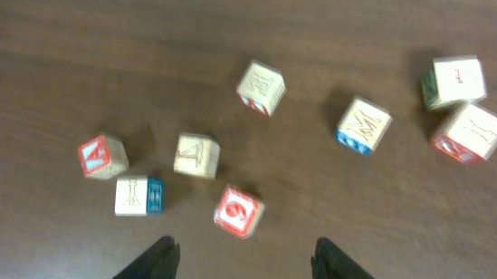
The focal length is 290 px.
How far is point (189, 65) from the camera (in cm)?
30.6
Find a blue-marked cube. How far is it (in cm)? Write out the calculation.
Pixel: (138, 189)
Edges: (116, 195), (163, 195)
Size in pixels = 163 - 116 = 47 px
Physical size ≈ 4.1 cm
Distance = focal length * physical size / size in pixels = 290 * 4.1 / 47 = 25.3 cm
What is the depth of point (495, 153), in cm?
23.0
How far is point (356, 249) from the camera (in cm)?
23.6
